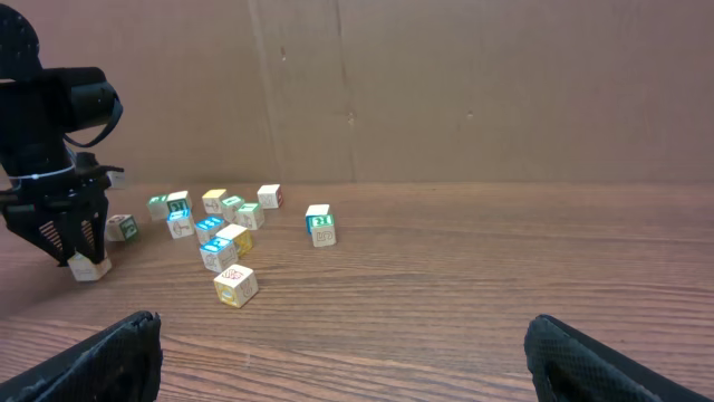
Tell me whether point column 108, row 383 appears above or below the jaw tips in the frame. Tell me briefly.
Point column 108, row 383 appears below the jaw tips in the frame.

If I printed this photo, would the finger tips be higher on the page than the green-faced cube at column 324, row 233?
No.

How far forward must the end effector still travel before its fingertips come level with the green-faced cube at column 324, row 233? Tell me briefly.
Around 340 mm to go.

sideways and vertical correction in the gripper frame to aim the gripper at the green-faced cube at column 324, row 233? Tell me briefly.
The gripper should go 41 mm left and 166 mm down.

